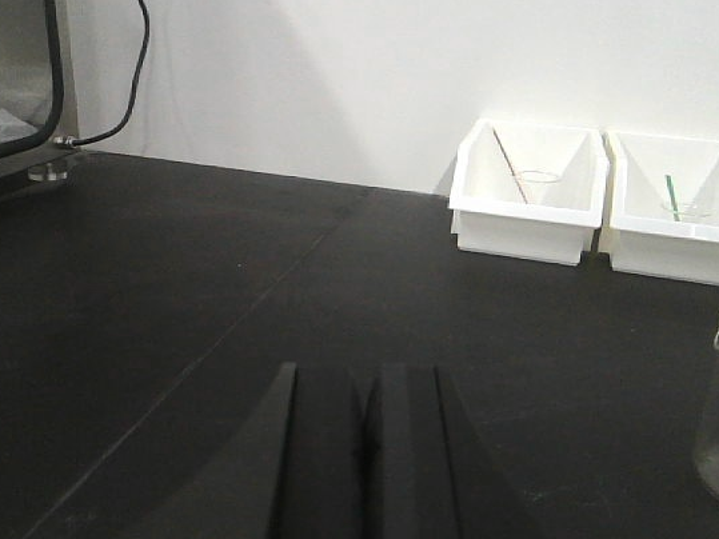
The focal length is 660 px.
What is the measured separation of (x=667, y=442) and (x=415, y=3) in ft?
2.050

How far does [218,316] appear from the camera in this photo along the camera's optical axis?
1.826 ft

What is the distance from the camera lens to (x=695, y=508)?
37.2 cm

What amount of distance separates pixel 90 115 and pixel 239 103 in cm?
24.4

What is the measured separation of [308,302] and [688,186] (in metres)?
0.544

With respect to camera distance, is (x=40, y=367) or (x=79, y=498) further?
(x=40, y=367)

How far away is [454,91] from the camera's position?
869 millimetres

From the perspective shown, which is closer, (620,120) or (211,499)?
(211,499)

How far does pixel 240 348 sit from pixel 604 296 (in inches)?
13.42

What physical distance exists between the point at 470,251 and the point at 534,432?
30.8 cm

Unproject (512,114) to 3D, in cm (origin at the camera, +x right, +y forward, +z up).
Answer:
(20.3, 86.2, 20.6)

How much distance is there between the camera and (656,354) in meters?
0.529

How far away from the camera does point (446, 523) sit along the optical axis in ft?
0.250

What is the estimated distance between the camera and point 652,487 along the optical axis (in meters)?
0.386

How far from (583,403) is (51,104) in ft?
2.421

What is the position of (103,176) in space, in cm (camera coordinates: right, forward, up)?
(-35.4, 91.8, 12.9)

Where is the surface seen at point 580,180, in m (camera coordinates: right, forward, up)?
(0.255, 0.752, 0.102)

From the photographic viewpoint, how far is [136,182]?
0.904 metres

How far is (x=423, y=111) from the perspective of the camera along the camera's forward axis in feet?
2.917

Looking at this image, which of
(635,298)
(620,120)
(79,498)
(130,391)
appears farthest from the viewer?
(620,120)

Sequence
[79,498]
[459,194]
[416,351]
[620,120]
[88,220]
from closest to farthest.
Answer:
[79,498] → [416,351] → [459,194] → [88,220] → [620,120]

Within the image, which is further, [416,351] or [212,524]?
[416,351]

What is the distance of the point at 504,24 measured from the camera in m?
0.821
